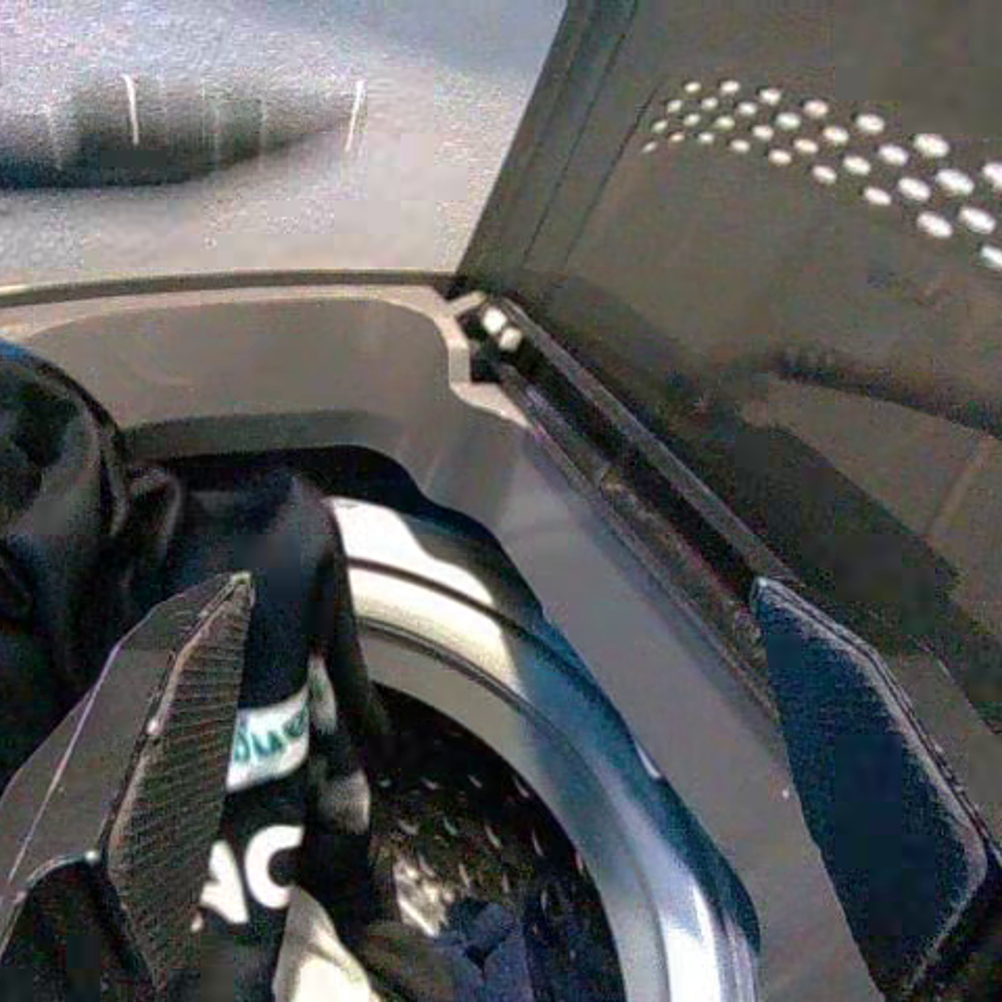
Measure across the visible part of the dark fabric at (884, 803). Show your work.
Actual span ~ 3.9 cm
Opposite edges: (799, 597), (941, 942)
Span in pixels = sqrt((941 - 799)**2 + (942 - 597)**2) = 373 px
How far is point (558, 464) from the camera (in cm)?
39.9
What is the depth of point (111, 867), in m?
0.07
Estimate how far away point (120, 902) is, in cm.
7.0
